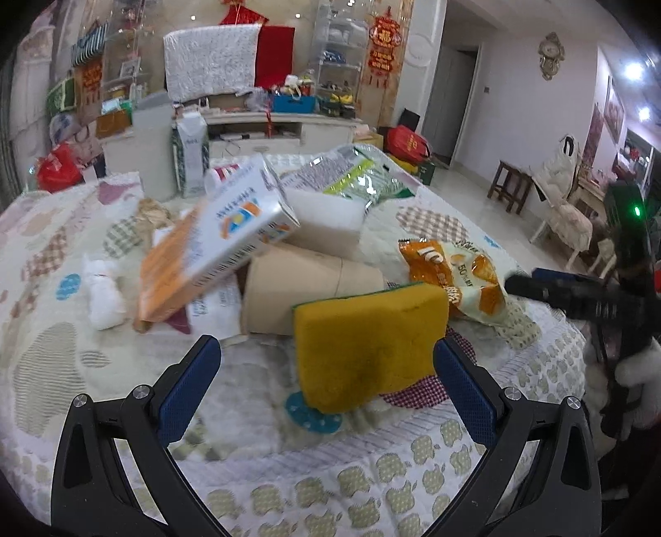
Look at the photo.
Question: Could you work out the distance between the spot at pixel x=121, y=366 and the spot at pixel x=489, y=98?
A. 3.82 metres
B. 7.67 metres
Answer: A. 3.82 metres

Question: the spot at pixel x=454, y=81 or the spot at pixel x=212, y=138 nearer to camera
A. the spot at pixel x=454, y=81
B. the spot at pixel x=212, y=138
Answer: B. the spot at pixel x=212, y=138

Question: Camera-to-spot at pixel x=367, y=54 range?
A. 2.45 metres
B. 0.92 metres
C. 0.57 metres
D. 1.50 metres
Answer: D. 1.50 metres

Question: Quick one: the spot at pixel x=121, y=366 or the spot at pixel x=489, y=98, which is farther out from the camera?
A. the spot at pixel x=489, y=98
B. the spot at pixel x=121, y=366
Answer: A. the spot at pixel x=489, y=98

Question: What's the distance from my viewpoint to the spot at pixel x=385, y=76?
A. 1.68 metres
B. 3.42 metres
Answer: A. 1.68 metres

